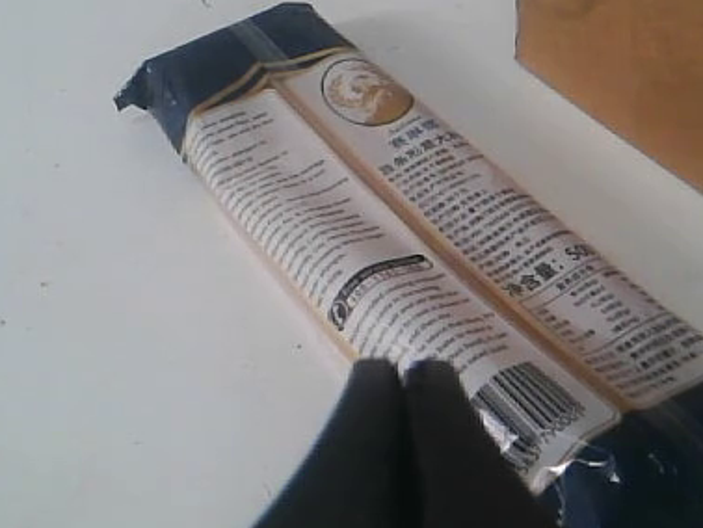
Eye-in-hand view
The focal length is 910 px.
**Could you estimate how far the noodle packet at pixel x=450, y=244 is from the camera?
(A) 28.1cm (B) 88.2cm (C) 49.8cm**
(A) 28.1cm

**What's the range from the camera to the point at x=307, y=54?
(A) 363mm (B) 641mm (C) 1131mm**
(A) 363mm

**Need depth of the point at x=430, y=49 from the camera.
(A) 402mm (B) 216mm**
(A) 402mm

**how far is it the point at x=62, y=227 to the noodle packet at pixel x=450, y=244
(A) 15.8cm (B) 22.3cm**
(A) 15.8cm

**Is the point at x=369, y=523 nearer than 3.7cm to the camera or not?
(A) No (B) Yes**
(A) No

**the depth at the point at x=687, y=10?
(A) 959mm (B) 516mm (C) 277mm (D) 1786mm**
(C) 277mm

